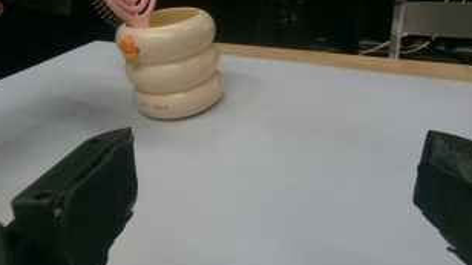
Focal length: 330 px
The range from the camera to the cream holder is 31 cm.
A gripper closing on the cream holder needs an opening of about 10 cm.
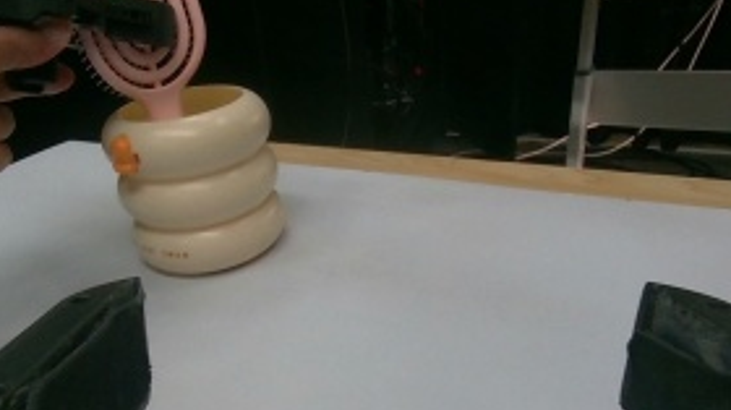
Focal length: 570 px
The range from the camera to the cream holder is 32 cm.
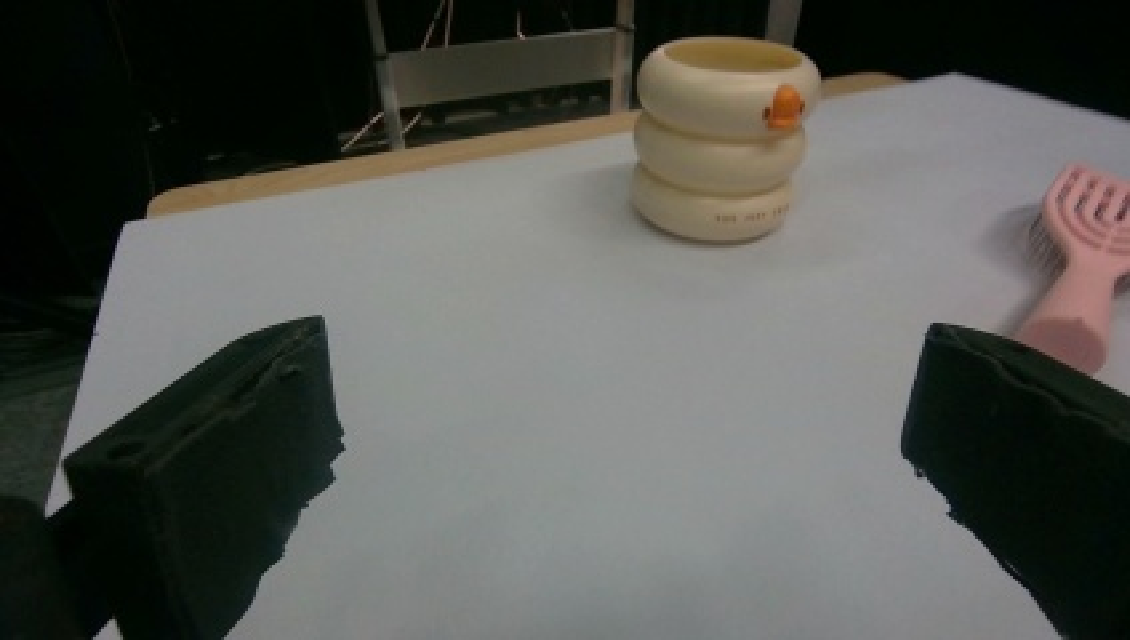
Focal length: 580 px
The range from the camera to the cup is 30 cm.
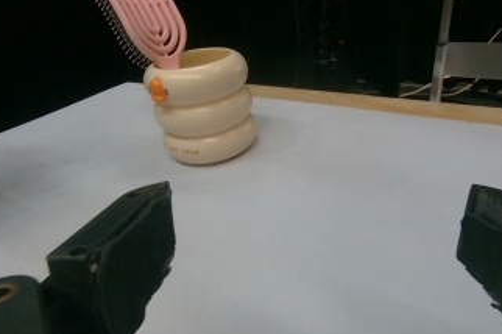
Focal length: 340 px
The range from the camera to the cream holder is 31 cm.
